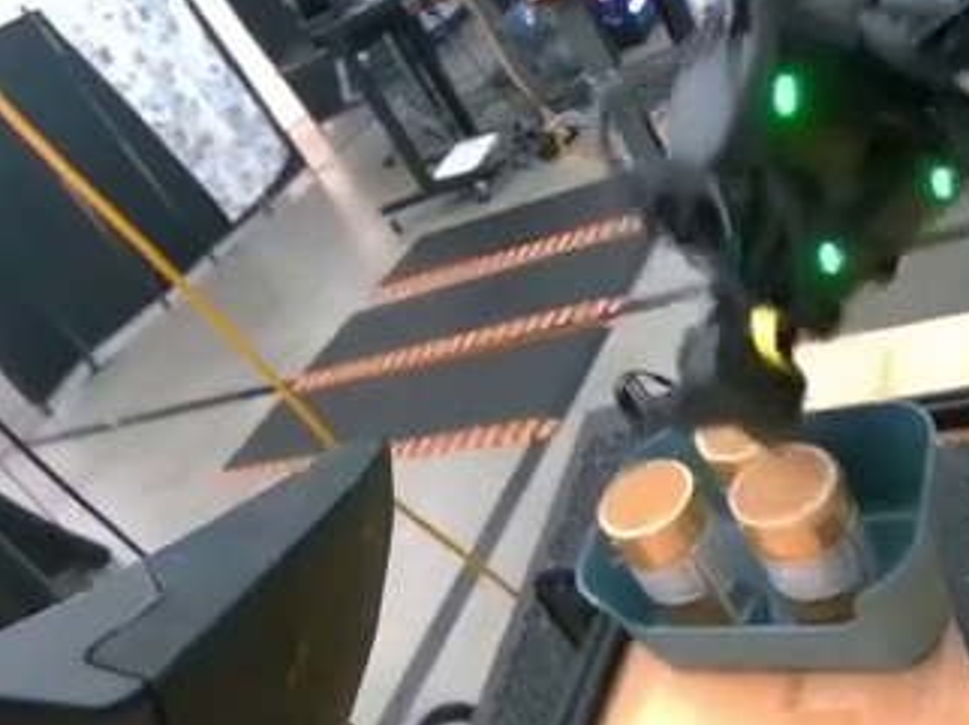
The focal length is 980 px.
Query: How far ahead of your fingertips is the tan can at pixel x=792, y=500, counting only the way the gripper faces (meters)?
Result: 0.334 meters.
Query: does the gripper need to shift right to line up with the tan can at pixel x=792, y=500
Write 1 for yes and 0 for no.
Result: 1
